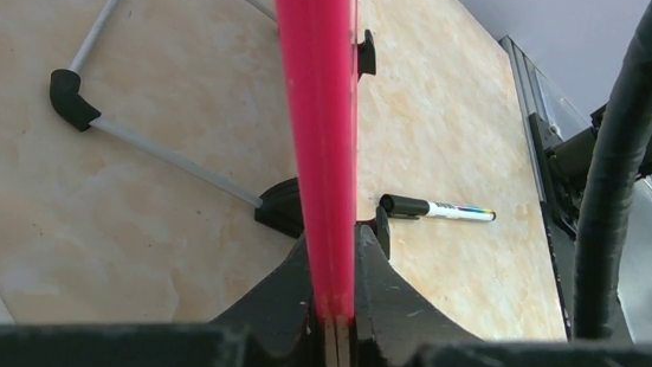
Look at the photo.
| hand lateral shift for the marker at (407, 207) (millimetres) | right: 45 |
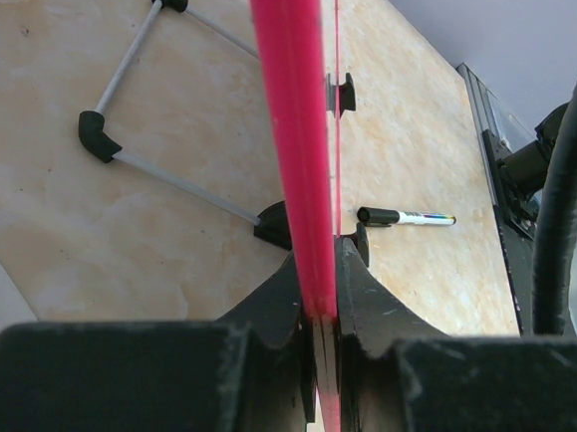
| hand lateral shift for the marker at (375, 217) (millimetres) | right: 37 |
